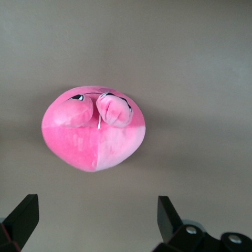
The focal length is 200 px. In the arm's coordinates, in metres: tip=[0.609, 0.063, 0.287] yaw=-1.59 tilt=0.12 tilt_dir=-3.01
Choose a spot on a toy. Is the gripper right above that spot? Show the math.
Toy: pixel (93, 134)
Where the gripper would land: (103, 141)
Error right in the picture ≈ -0.015 m
Error up in the picture ≈ 0.013 m
Picture right, in the arm's axes = (cos(yaw), sin(yaw)) = (cos(-1.59), sin(-1.59)) = (-0.019, -1.000)
Picture up, in the arm's axes = (-sin(yaw), cos(yaw)) = (1.000, -0.019)
Move = error right * picture right + error up * picture up = -0.015 * (-0.019, -1.000) + 0.013 * (1.000, -0.019) = (0.013, 0.015) m
New position = tip + move = (0.609, 0.063) + (0.013, 0.015) = (0.622, 0.078) m
Length of the move = sqrt(0.013^2 + 0.015^2) = 0.01985 m
Lined up (within 0.02 m)? 0.01985 < 0.02, so yes
